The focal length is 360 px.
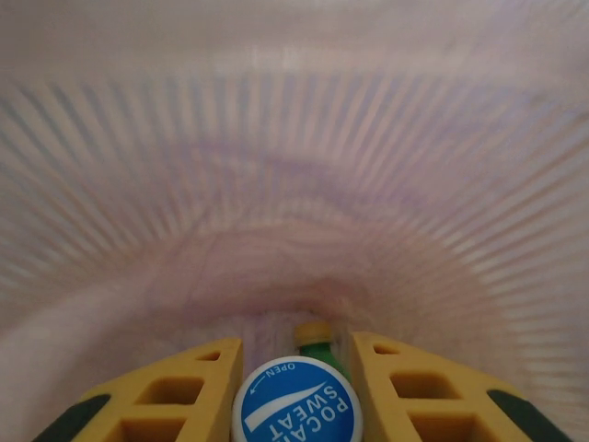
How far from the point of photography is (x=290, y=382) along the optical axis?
0.073 meters

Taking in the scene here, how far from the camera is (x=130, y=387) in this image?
0.067 metres

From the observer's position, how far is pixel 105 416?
58mm

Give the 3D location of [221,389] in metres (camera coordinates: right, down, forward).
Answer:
(-0.013, 0.031, 0.065)

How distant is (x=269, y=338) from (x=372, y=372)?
10.19 inches

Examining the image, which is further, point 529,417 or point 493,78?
point 493,78

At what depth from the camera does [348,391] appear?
0.242ft

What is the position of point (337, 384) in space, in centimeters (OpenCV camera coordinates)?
(1.0, 3.4, 7.4)

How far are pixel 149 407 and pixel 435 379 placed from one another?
53 mm

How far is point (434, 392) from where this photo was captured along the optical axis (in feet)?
0.230

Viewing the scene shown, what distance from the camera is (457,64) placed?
0.288 feet

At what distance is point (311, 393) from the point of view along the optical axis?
7.2cm

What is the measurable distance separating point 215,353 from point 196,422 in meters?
0.025

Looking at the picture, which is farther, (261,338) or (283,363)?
(261,338)

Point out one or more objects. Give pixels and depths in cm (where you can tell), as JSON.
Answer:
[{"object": "pink liner", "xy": [294, 166]}, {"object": "yellow cap", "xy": [317, 336], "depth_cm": 29.4}, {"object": "Pocari Sweat bottle", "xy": [296, 405], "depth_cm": 6.9}]

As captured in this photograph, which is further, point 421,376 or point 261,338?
point 261,338

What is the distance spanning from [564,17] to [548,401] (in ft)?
0.428

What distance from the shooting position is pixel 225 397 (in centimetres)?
6.5
